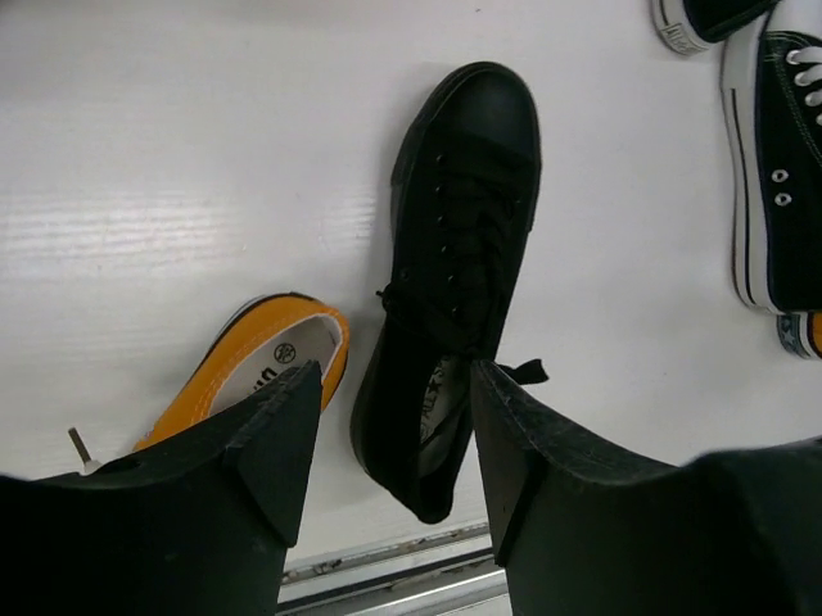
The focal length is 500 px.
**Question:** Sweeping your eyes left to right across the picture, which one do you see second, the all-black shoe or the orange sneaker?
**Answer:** The all-black shoe

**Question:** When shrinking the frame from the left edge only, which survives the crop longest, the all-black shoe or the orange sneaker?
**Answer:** The all-black shoe

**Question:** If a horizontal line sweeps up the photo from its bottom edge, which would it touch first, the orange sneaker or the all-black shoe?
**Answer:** The orange sneaker

